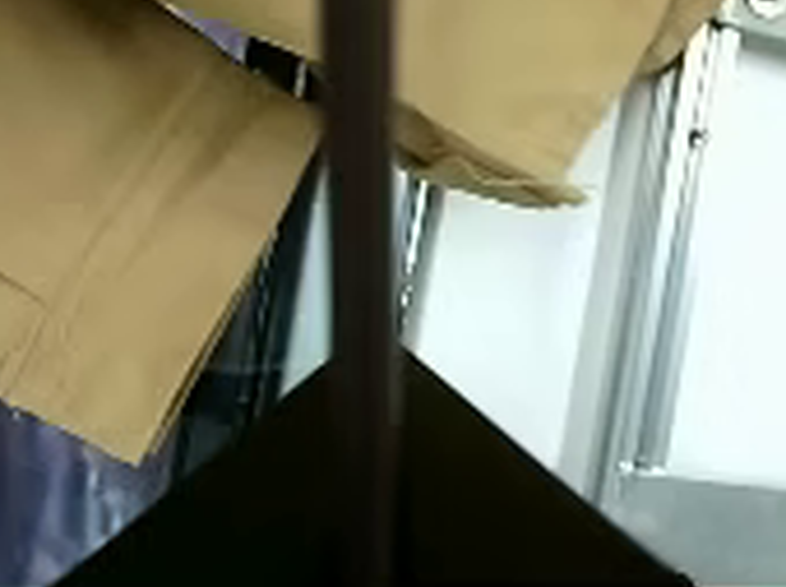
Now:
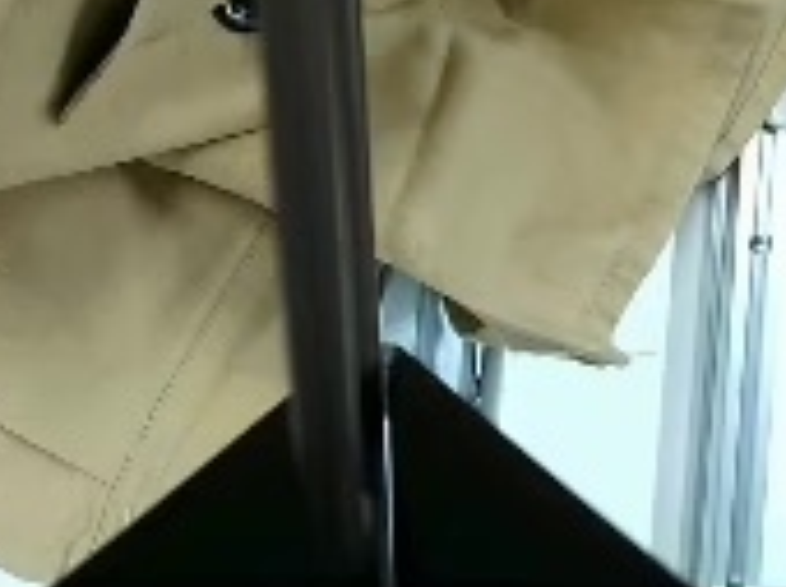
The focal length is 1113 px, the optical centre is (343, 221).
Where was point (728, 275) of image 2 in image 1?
[664, 163]
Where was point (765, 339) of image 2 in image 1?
[694, 228]
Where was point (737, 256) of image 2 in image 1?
[675, 146]
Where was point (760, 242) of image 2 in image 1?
[698, 135]
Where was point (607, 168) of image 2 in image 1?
[556, 35]
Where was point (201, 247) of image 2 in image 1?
[153, 81]
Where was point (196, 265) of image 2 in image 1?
[148, 99]
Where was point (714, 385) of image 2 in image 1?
[641, 268]
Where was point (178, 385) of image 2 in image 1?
[121, 215]
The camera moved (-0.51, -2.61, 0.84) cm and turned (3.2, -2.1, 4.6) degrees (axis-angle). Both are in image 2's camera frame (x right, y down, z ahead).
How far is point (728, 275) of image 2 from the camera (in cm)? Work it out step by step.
In image 1: (664, 163)
Lens distortion: small
With the camera's turn undone = (664, 163) rotated by (-3.2, 2.1, -4.6) degrees = (705, 197)
Disparity in y = 197 - 275 = -78 px
Pixels from centre = 197 - 221 = -24 px
Depth = (focal length · move down - pixels from centre · move ahead) / disparity = (1113 · (-2.61) - (-24) · 0.84) / (-78) = (-2904.93 - (-20.16)) / (-78) = -2884.77 / (-78) = 37.0 cm
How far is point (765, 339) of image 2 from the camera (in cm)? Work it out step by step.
In image 1: (694, 228)
Lens distortion: small
With the camera's turn undone = (694, 228) rotated by (-3.2, 2.1, -4.6) degrees = (742, 260)
Disparity in y = 260 - 339 = -79 px
Pixels from centre = 260 - 221 = 39 px
Depth = (focal length · move down - pixels from centre · move ahead) / disparity = (1113 · (-2.61) - 39 · 0.84) / (-79) = (-2904.93 - 32.76) / (-79) = -2937.69 / (-79) = 37.2 cm
